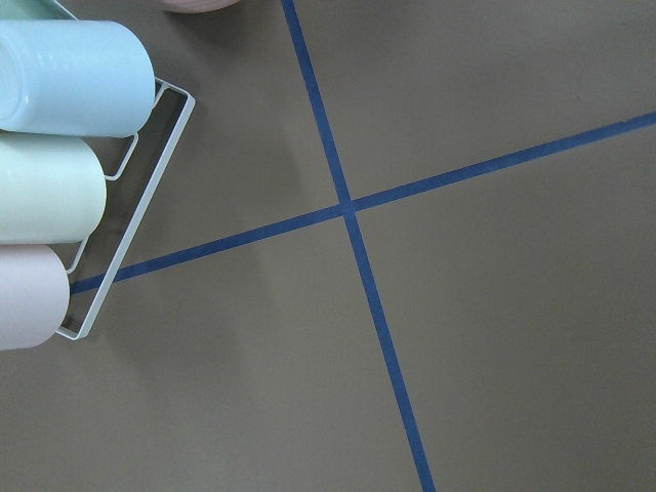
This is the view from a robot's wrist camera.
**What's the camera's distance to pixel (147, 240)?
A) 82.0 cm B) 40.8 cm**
B

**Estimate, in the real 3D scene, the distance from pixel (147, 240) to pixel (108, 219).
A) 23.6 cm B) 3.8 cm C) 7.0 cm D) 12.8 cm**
B

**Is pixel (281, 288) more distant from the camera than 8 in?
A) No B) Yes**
B

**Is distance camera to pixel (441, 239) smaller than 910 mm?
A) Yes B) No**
A

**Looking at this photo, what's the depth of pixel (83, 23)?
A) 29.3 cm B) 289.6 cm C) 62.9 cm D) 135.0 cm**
A

